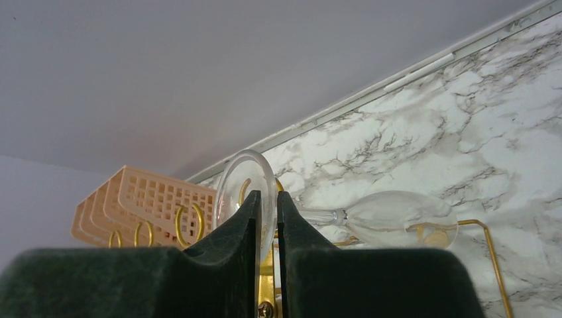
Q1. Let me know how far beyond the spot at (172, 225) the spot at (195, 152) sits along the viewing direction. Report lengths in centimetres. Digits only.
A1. 19.1

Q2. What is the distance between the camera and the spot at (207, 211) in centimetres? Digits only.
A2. 68.7

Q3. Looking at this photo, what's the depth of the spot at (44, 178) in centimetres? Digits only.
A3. 81.0

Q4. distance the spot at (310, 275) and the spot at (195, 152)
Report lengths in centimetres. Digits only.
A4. 80.8

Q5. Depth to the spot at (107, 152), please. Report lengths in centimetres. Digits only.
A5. 78.4

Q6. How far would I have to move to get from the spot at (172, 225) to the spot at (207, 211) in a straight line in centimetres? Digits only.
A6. 9.6

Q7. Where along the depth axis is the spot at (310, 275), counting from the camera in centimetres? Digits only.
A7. 3.2

